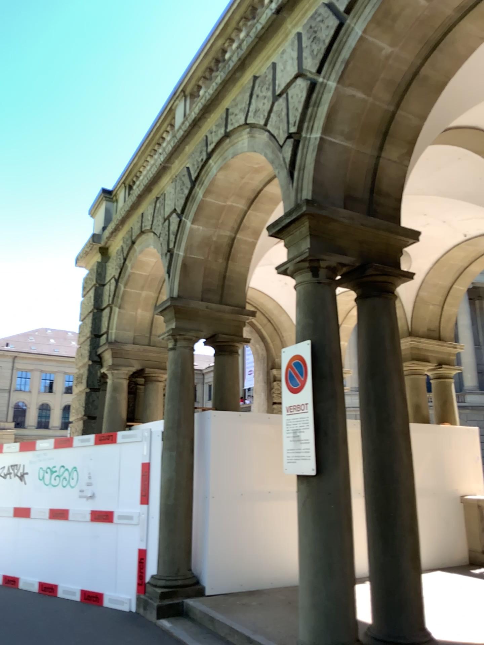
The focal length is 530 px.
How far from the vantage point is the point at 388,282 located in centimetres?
468

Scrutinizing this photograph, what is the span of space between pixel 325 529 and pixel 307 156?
9.86 feet

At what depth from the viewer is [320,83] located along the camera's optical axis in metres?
4.53

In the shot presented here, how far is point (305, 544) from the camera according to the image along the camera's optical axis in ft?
12.8

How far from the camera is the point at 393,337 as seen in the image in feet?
15.2

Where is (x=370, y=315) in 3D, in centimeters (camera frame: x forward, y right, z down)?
(469, 112, -5)

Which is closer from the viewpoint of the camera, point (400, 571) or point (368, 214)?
point (400, 571)

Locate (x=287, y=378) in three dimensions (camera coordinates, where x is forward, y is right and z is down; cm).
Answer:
(421, 35, 45)

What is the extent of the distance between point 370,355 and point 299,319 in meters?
0.75

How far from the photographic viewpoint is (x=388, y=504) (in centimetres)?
422

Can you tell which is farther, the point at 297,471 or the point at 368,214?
the point at 368,214

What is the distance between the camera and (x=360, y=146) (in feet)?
15.5

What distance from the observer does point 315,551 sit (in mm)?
3852

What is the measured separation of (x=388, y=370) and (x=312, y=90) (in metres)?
2.48

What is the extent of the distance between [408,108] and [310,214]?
1415 millimetres

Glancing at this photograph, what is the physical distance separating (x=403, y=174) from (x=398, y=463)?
2607mm

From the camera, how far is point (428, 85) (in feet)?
15.5

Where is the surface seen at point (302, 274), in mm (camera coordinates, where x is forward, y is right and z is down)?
(4449, 495, -383)

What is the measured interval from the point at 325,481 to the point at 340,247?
1.96 m

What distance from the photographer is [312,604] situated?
381 centimetres
